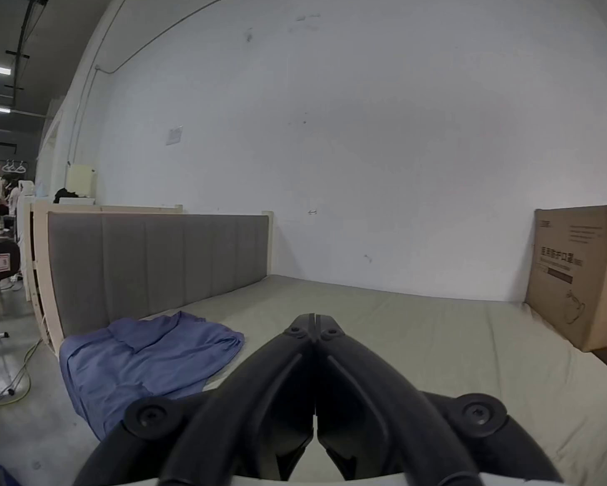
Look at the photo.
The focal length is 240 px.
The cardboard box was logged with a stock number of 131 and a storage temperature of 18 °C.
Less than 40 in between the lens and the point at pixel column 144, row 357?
Yes

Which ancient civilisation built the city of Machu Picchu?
Machu Picchu was built by the Inca civilisation.

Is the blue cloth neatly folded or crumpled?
Crumpled

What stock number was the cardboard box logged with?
131

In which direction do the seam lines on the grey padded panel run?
Vertically

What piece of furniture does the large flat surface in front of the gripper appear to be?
A bed

